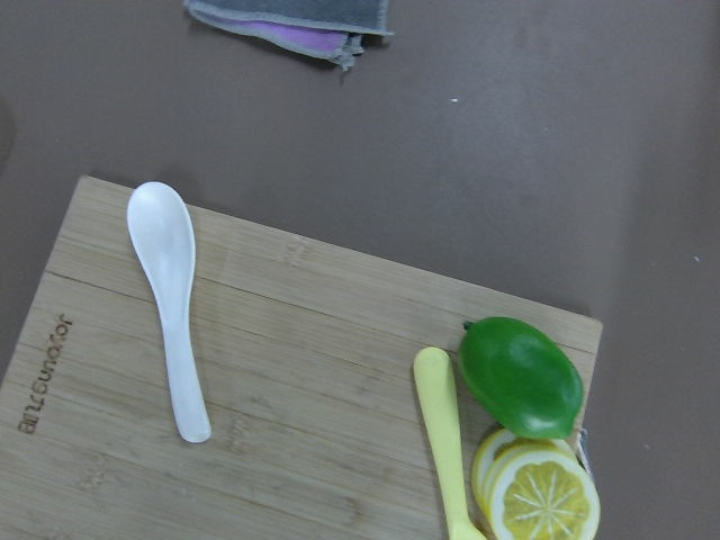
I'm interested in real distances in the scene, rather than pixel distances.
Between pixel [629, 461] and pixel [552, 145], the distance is 19.9 cm.
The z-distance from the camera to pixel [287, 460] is 29.4 cm.
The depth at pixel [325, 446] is 29.4 cm.
